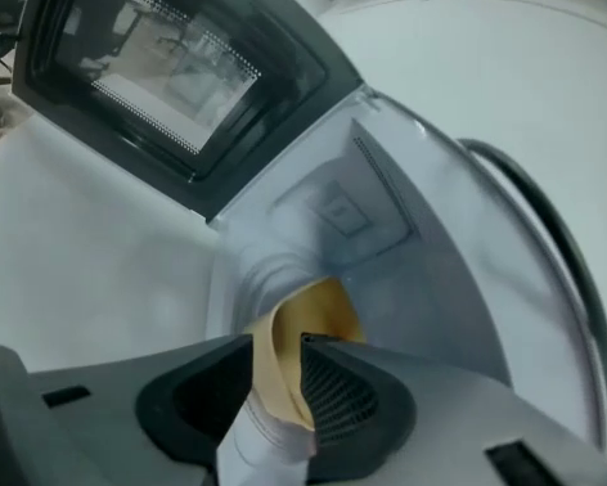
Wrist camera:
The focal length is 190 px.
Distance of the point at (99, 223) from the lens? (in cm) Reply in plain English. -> As far as I can tell, the point at (99, 223) is 13.7 cm from the camera.
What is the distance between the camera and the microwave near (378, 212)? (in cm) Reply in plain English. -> The camera sees the microwave near (378, 212) at a depth of 29.6 cm.
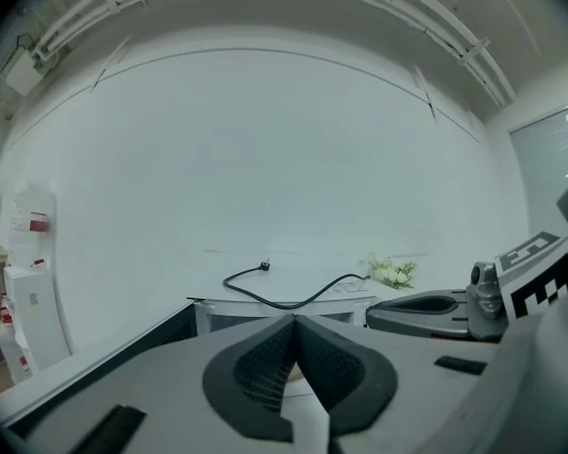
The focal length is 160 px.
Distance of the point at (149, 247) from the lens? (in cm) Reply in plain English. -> As far as I can tell, the point at (149, 247) is 56.4 cm from the camera.
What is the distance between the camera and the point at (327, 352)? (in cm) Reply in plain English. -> The camera sees the point at (327, 352) at a depth of 6.5 cm.
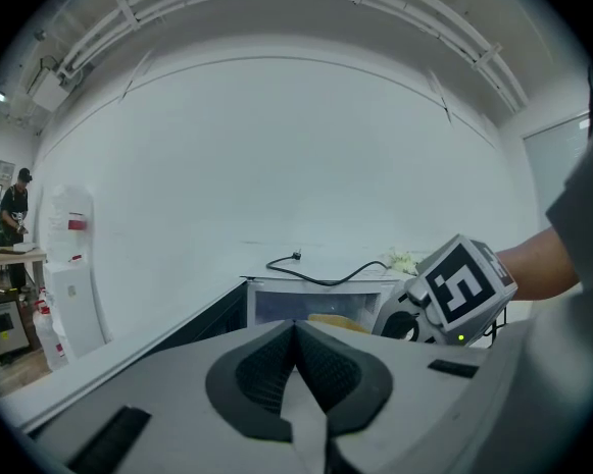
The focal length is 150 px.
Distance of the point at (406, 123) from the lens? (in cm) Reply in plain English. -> As far as I can tell, the point at (406, 123) is 69.8 cm from the camera.
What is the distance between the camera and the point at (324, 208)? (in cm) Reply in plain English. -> The camera sees the point at (324, 208) at a depth of 64.7 cm.
